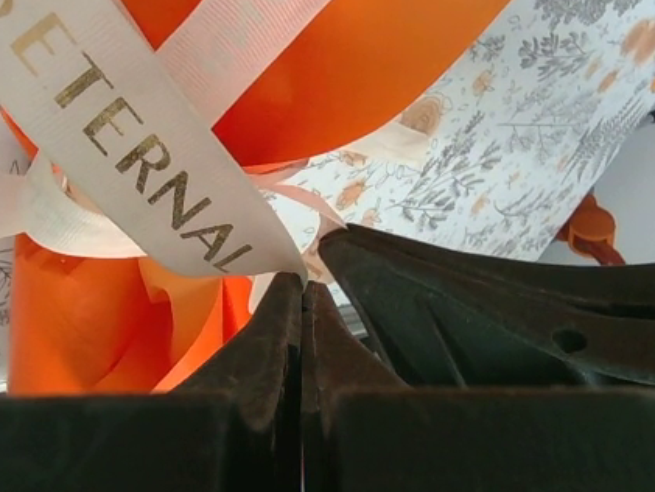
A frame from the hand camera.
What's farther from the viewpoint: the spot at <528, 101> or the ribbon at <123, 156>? The spot at <528, 101>.
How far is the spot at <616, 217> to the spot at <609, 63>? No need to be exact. 29 centimeters.
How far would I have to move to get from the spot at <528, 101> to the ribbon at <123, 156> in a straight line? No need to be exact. 38 centimeters.
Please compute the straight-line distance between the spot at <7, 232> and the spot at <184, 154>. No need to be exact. 12 centimeters.
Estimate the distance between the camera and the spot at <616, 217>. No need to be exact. 71 centimeters.
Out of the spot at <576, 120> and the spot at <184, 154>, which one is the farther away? The spot at <576, 120>.
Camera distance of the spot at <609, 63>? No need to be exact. 47 centimeters.
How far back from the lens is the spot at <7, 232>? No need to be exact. 20 centimeters.
